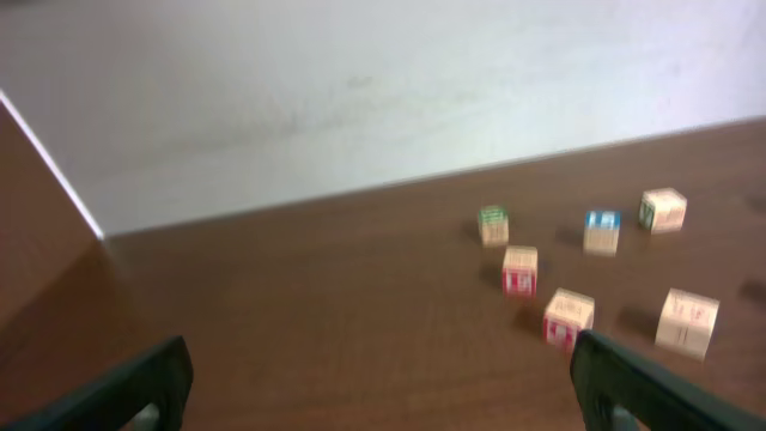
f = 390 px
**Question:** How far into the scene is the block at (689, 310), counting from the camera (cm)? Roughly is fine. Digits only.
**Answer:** 29

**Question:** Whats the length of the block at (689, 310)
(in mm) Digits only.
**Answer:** 43

